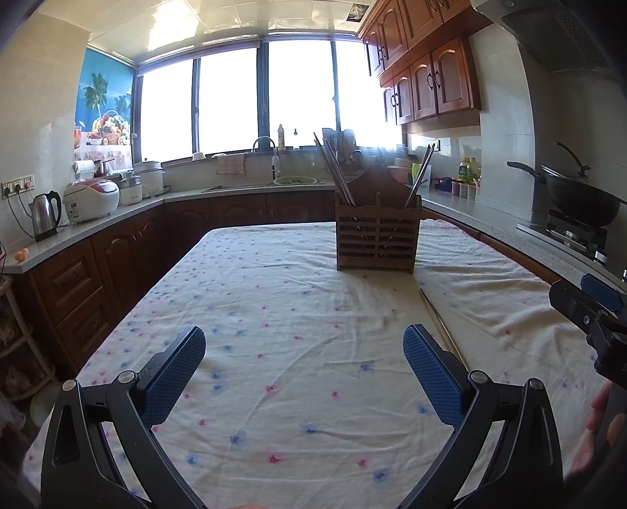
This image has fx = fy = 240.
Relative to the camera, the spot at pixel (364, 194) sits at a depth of 42.4 cm.
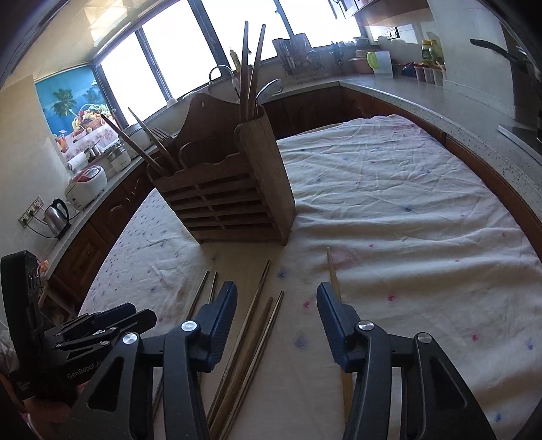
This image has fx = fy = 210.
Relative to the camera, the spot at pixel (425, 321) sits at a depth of 12.3 cm.
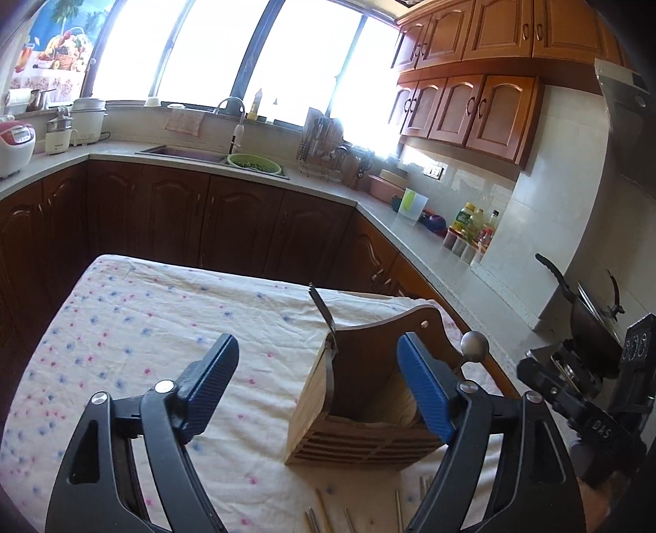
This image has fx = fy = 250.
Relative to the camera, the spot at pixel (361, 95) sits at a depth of 155.5 cm.
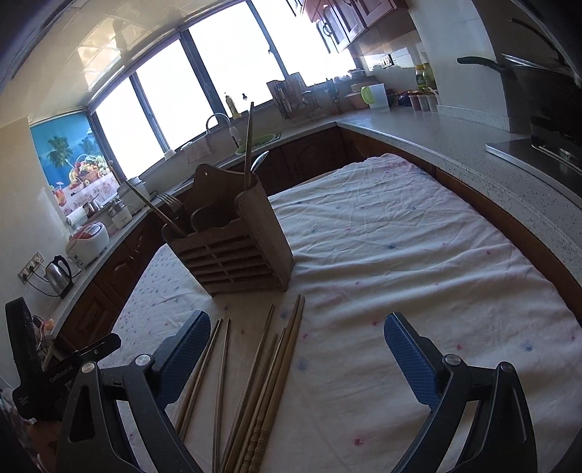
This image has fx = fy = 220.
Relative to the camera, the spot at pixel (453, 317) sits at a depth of 17.0 cm.
